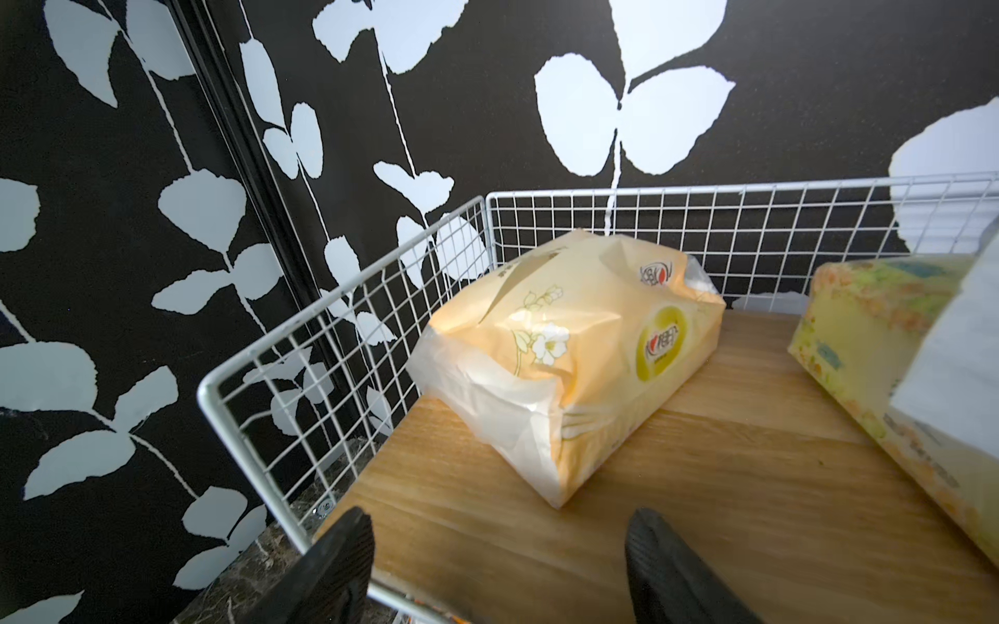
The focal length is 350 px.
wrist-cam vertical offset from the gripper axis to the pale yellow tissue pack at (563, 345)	2.9 centimeters up
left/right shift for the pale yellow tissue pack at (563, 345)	2.2 centimeters to the right
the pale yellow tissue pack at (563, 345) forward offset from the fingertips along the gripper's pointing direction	3.9 centimeters
